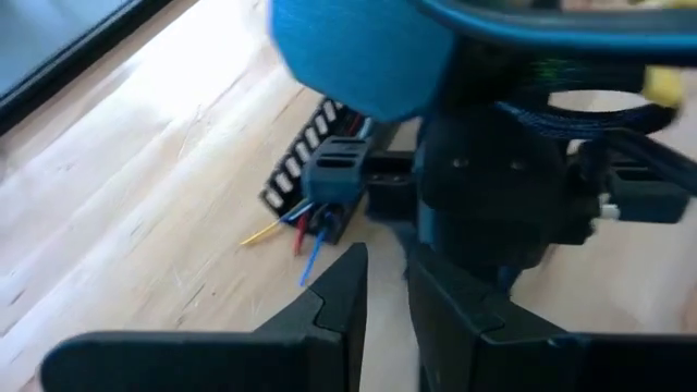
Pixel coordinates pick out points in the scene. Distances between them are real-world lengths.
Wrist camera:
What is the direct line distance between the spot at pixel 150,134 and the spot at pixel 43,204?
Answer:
About 10.7 centimetres.
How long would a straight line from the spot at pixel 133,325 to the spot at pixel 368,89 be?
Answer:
About 25.0 centimetres.
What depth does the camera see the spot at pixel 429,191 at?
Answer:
About 13.2 centimetres.
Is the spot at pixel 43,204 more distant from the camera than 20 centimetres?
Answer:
Yep.
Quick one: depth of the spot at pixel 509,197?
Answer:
About 12.8 centimetres.
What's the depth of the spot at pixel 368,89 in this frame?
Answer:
About 10.8 centimetres.
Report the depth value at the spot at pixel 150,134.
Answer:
About 32.6 centimetres.
